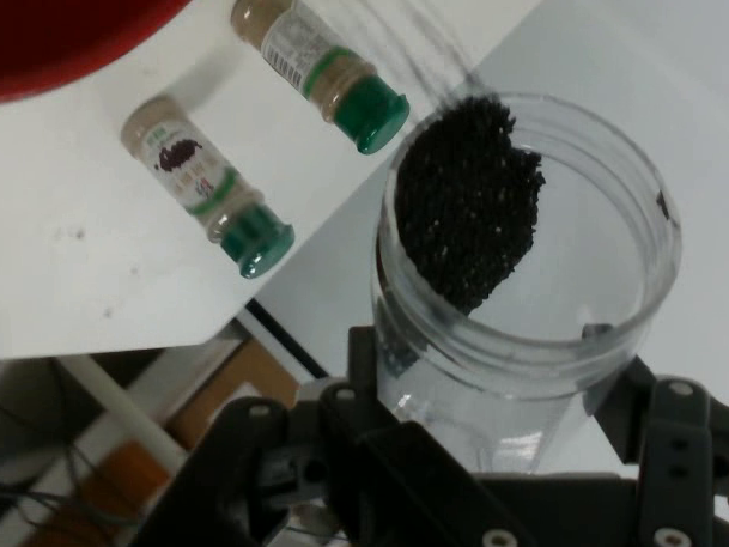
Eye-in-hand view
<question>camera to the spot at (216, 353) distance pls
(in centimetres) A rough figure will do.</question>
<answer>122 cm, roughly.</answer>
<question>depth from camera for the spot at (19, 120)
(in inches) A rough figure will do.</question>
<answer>Close to 13 in.</answer>
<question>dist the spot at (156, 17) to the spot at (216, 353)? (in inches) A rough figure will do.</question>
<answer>Around 40 in.</answer>
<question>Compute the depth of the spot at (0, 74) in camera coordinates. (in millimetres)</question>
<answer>Estimated at 212 mm.</answer>
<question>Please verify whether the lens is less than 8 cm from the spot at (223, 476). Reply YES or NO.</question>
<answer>NO</answer>
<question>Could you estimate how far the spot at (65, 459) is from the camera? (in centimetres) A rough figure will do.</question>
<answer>The depth is 120 cm.</answer>
